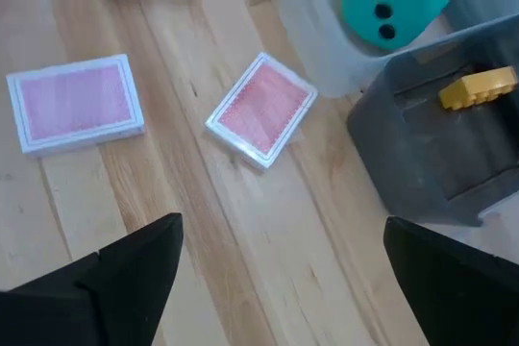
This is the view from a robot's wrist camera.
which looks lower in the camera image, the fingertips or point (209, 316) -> point (209, 316)
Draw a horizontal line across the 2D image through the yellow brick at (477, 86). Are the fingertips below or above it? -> below
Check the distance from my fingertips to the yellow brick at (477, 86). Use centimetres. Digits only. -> 29.9
